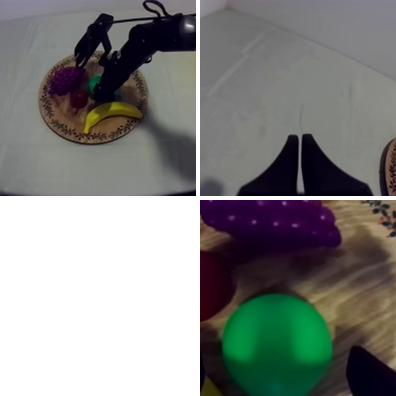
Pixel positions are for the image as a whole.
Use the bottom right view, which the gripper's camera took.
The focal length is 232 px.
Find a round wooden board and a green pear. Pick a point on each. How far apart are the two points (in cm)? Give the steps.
Round wooden board: pixel (374, 281), depth ~ 17.5 cm
Green pear: pixel (277, 350), depth ~ 12.1 cm
Difference in the image plane ~ 8.7 cm
Depth difference = 17.5 - 12.1 = 5.4 cm
Total distance = sqrt(difference in the image plane**2 + depth difference**2) = sqrt(8.7**2 + 5.4**2) = 10.2 cm
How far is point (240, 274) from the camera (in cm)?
17.1
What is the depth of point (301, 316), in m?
0.125
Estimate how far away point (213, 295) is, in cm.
13.5
